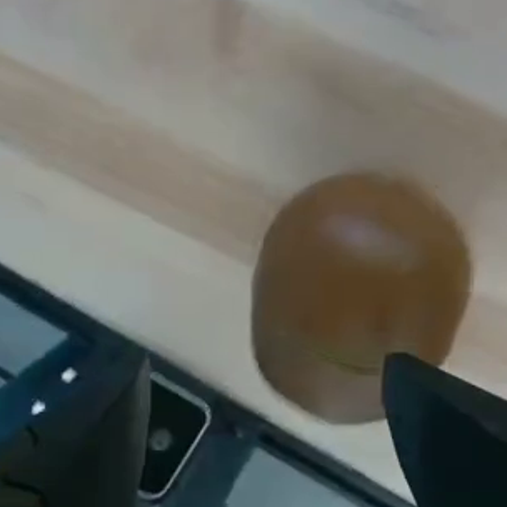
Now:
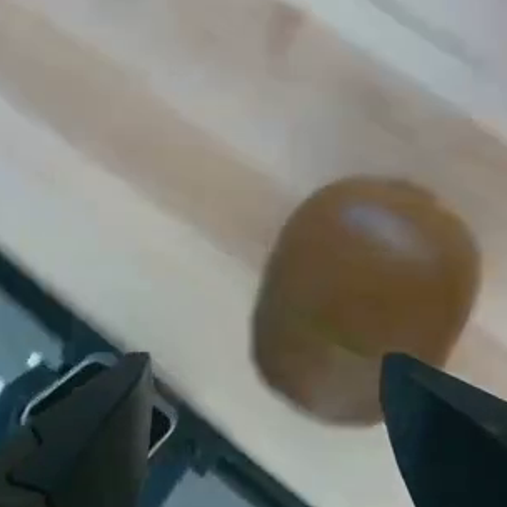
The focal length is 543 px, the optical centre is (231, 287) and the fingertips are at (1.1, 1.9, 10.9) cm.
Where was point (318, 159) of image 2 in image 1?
[299, 157]
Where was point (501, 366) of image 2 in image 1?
out of view
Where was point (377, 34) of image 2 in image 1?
[328, 13]
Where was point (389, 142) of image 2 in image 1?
[364, 130]
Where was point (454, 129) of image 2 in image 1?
[429, 106]
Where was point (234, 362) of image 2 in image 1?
[243, 354]
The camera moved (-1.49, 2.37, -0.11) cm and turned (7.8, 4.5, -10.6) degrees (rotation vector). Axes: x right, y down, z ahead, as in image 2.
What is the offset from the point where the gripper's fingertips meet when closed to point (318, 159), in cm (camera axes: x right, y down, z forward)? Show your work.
Same point in image 1: (299, 157)
Lens distortion: small
With the camera's turn undone = (299, 157) rotated by (-7.8, -4.5, 10.6) degrees = (271, 244)
Parallax in y = 244 - 159 = 85 px
Pixels from centre = 244 - 287 = -43 px
Depth = (focal length * move down - pixels from centre * move ahead) / parallax = (543 * 2.37 - (-43) * (-0.11)) / 85 = (1286.91 - 4.73) / 85 = 1282.18 / 85 = 15.1 cm
Right of the camera = (x - centre x) * depth / focal length = (318 - 231) * 15.1 / 543 = 2.4 cm
Down from the camera = (y - centre y) * depth / focal length = (159 - 287) * 15.1 / 543 = -3.6 cm
Offset = (right, down, depth) - fingertips = (2.4, -3.6, 15.1) - (1.1, 1.9, 10.9) = (1.3, -5.5, 4.2) cm
Would closing now pinch that exact spot? no
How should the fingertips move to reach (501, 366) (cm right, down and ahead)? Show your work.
Same point in image 1: out of view, so can't triangulate
Estimated depth: about 15.4 cm
Right of the camera = (x - centre x) * depth / focal length = (501 - 231) * 15.4 / 543 = 7.7 cm
Down from the camera = (y - centre y) * depth / focal length = (366 - 287) * 15.4 / 543 = 2.2 cm
Offset = (right, down, depth) - fingertips = (7.7, 2.2, 15.4) - (1.1, 1.9, 10.9) = (6.6, 0.3, 4.5) cm
Would closing now pinch that exact spot? no
